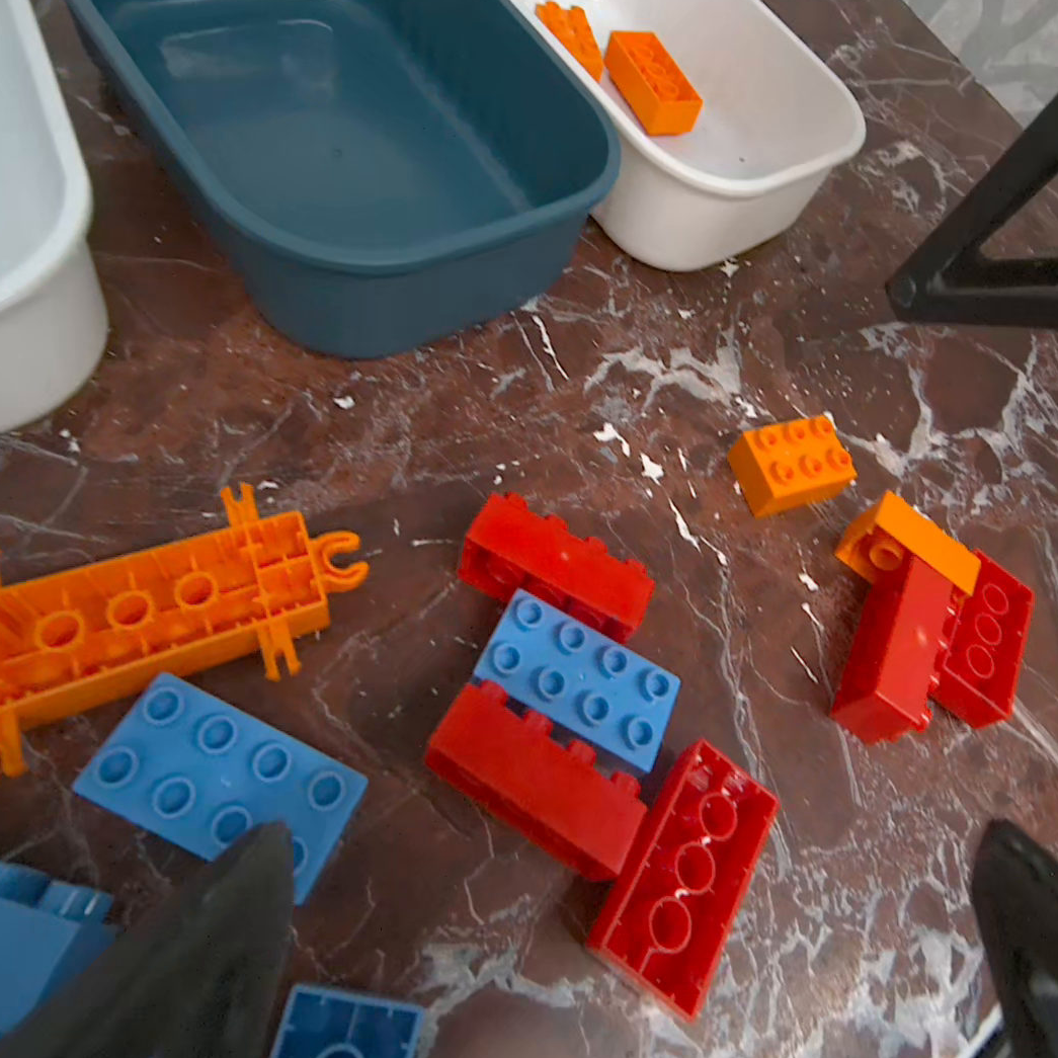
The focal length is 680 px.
In the photo, does the glossy studded orange brick at (792, 465) lie right or left of the light blue brick at (346, 1039)?
=> right
Against the light blue brick at (346, 1039), is the glossy studded orange brick at (792, 465) nearer to or farther from the camera? Reply closer or farther.
=> farther
Given a 59 millimeters finger opening, is the glossy studded orange brick at (792, 465) too wide? Yes or no?
=> no
which way does the glossy studded orange brick at (792, 465) move in the image to get to the light blue brick at (346, 1039), up or down?
=> down
